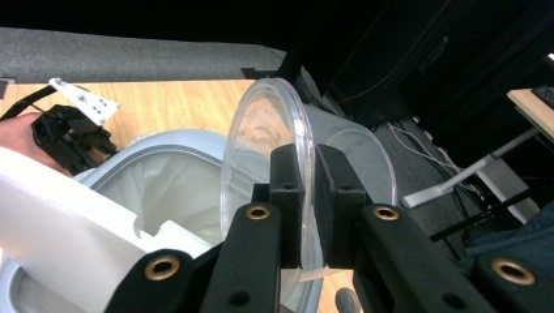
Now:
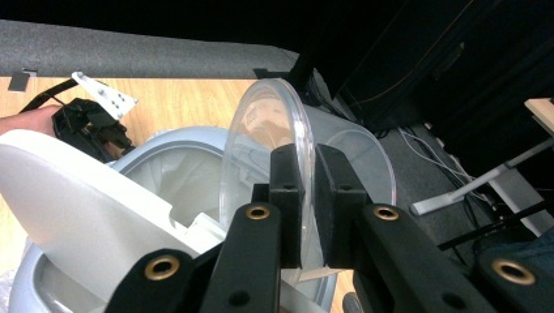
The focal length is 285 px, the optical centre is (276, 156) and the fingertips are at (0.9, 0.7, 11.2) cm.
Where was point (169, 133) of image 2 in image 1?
[150, 138]
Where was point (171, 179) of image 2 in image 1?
[155, 183]
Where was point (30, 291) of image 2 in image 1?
[7, 306]
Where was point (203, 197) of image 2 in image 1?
[189, 201]
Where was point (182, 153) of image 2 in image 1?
[164, 157]
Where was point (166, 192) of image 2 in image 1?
[150, 197]
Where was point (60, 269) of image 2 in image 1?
[39, 281]
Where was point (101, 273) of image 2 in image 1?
[82, 284]
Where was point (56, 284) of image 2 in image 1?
[35, 298]
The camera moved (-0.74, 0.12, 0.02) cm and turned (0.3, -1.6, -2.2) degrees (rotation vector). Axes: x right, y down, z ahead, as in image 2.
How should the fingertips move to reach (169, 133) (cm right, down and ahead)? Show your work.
Match in image 1: (150, 138)
Lens distortion: small
Without the rotation = (150, 138) rotated by (-0.3, 1.6, 2.2) degrees = (160, 135)
Shift in x = 160 − 169 = -9 px, too small to triangulate
Depth by eye ≈ 24.2 cm
Right of the camera = (x − centre x) × depth / focal length = (169 − 276) × 24.2 / 285 = -9.1 cm
Down from the camera = (y − centre y) × depth / focal length = (133 − 156) × 24.2 / 285 = -2.0 cm
From the fingertips = (right, down, depth) − fingertips = (-9.1, -2.0, 24.2) − (0.9, 0.7, 11.2) = (-10.0, -2.7, 13.0) cm
If I closed now, would that point be between the fingertips? no
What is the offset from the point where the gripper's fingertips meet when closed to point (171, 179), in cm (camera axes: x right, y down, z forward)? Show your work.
Match in image 1: (155, 183)
Lens distortion: small
Without the rotation = (155, 183) rotated by (-0.3, 1.6, 2.2) degrees = (163, 180)
Shift in x = 163 − 171 = -8 px, too small to triangulate
Depth by eye ≈ 26.6 cm
Right of the camera = (x − centre x) × depth / focal length = (171 − 276) × 26.6 / 285 = -9.8 cm
Down from the camera = (y − centre y) × depth / focal length = (179 − 156) × 26.6 / 285 = 2.1 cm
From the fingertips = (right, down, depth) − fingertips = (-9.8, 2.1, 26.6) − (0.9, 0.7, 11.2) = (-10.7, 1.4, 15.4) cm
If I closed now, would that point be between the fingertips? no
